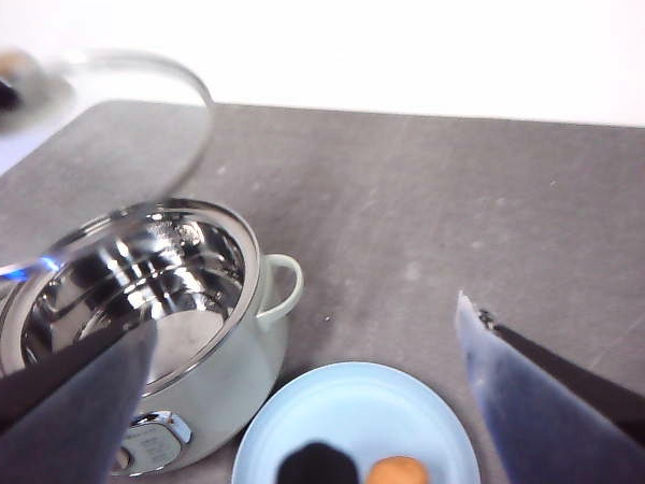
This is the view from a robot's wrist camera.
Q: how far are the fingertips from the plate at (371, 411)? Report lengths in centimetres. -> 35.1 centimetres.
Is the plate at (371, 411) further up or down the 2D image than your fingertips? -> The plate at (371, 411) is further down in the 2D image.
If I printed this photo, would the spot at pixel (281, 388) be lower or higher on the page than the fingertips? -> In the photo, the spot at pixel (281, 388) appears lower than the fingertips.
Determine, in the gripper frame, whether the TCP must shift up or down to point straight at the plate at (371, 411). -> It's down in the gripper's frame.
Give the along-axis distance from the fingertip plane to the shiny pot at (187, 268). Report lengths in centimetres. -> 36.4 centimetres in the pointing direction.
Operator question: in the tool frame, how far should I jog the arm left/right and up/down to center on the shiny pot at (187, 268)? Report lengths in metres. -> Go 0.133 metres left and 0.165 metres down.
